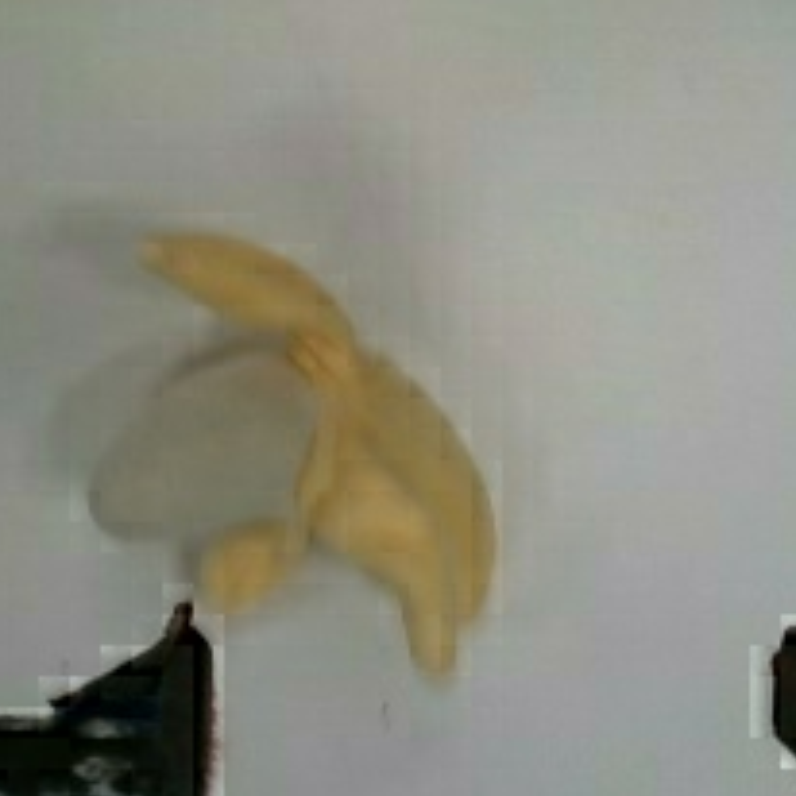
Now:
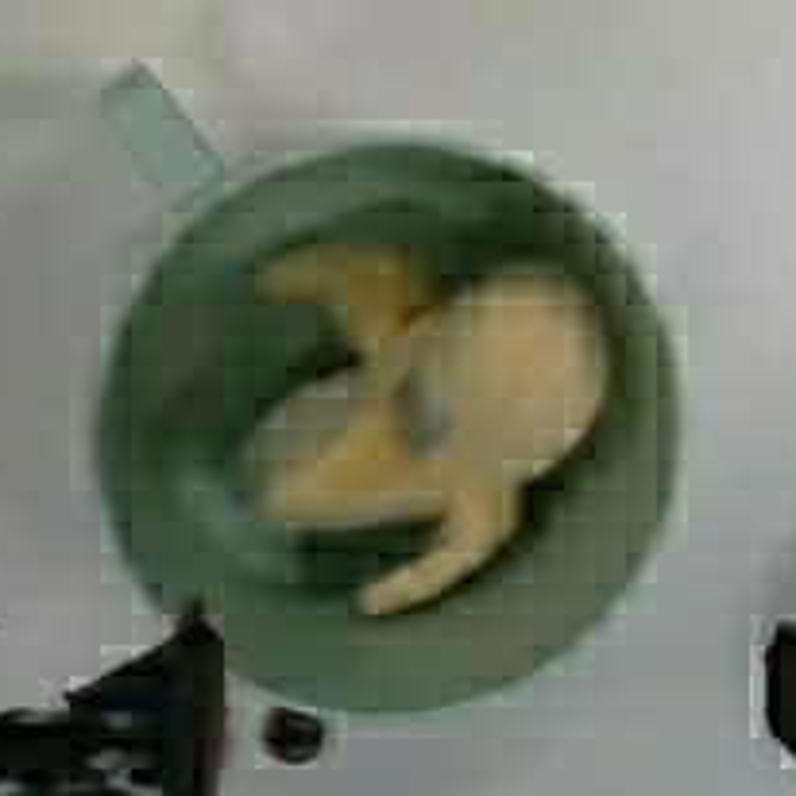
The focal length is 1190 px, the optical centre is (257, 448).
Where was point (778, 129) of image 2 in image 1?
out of view
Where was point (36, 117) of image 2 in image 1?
out of view
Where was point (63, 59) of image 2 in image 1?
out of view
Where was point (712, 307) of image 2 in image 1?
out of view
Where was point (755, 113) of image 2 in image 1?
out of view
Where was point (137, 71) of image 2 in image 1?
out of view
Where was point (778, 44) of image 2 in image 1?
out of view
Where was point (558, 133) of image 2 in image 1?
out of view
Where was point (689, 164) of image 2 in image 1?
out of view
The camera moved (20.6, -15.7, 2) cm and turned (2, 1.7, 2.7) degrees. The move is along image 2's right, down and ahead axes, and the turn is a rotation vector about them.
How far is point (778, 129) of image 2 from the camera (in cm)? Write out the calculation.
Match in image 1: out of view, so can't triangulate
Depth: about 33.4 cm
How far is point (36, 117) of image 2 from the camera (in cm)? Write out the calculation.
Match in image 1: out of view, so can't triangulate
Depth: about 33.2 cm
